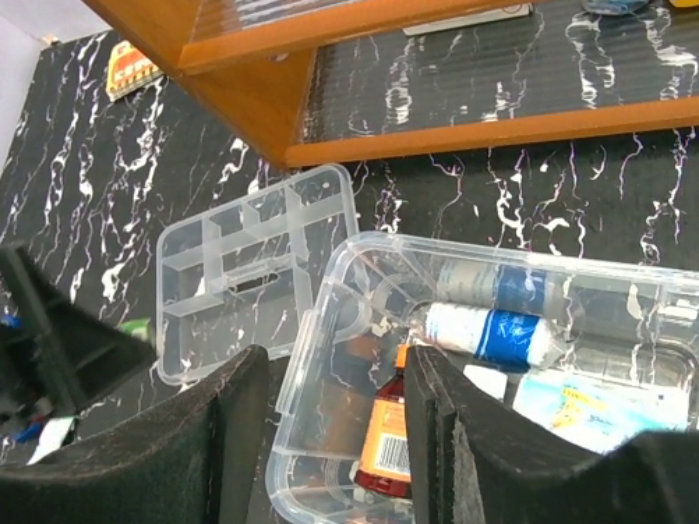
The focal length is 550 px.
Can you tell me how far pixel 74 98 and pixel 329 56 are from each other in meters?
0.377

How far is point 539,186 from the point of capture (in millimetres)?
412

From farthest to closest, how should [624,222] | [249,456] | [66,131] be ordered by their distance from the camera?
[66,131], [624,222], [249,456]

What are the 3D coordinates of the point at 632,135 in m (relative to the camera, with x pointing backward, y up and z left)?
(-0.395, 0.091, -0.205)

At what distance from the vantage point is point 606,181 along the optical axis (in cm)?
39.1

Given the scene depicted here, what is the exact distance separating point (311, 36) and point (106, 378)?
9.55 inches

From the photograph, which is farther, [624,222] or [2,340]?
[624,222]

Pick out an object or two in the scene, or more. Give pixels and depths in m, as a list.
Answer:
- orange label [385, 445]: 0.349 m

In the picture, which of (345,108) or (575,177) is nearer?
(575,177)

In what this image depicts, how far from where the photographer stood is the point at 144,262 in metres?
0.568

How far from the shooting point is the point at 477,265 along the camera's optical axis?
294 mm

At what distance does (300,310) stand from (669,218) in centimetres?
28.5

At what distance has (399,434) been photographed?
0.348 metres

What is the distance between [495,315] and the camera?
0.361m

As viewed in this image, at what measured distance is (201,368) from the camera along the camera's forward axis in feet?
1.582

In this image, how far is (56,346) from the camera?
302 millimetres

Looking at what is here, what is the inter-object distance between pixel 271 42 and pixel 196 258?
242 millimetres

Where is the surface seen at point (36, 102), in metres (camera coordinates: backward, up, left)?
(-0.761, 0.215, 0.423)
